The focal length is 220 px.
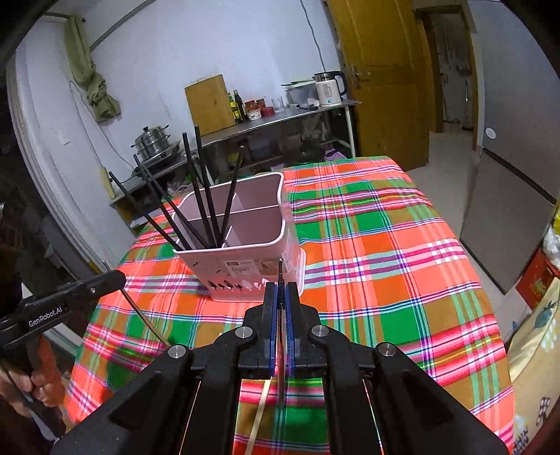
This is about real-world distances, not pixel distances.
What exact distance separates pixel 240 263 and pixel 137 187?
1331 millimetres

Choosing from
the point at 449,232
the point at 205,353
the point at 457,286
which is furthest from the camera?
the point at 449,232

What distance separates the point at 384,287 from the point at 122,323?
46.1cm

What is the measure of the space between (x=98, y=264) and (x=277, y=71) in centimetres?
192.0

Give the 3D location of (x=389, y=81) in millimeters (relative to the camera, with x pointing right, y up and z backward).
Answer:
(846, 1172, -1167)

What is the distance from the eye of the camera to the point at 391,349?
0.209 ft

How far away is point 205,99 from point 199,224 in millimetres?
1523

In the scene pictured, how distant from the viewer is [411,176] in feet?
5.350

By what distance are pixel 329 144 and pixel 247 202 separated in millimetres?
1449

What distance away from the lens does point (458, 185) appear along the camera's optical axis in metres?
1.372

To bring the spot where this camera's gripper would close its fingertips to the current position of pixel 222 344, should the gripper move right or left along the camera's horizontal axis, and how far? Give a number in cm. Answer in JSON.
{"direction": "left", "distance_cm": 2.2}

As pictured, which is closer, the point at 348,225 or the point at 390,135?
the point at 348,225

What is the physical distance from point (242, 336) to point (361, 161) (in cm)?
57.8

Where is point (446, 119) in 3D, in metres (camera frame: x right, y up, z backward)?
(2.587, 1.774, -2.178)

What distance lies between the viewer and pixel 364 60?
105.2cm

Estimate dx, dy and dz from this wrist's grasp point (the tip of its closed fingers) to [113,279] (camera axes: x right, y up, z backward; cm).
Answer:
(-15.4, -0.5, -2.4)

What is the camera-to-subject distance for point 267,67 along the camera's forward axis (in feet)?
4.234

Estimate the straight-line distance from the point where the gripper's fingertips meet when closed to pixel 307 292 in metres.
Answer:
0.167

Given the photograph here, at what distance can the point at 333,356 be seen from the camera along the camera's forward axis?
65 mm

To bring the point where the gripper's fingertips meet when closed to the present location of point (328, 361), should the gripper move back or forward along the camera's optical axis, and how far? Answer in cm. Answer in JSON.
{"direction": "back", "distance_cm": 6.5}

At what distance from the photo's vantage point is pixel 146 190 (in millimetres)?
1354

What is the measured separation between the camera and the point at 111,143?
122.8 centimetres

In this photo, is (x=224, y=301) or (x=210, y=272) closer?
(x=210, y=272)

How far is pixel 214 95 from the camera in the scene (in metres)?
1.315

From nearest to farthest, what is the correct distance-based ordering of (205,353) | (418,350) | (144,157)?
(205,353)
(418,350)
(144,157)

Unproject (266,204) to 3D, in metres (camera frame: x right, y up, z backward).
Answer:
(-0.016, 0.042, -0.291)

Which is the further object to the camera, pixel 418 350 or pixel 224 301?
pixel 224 301
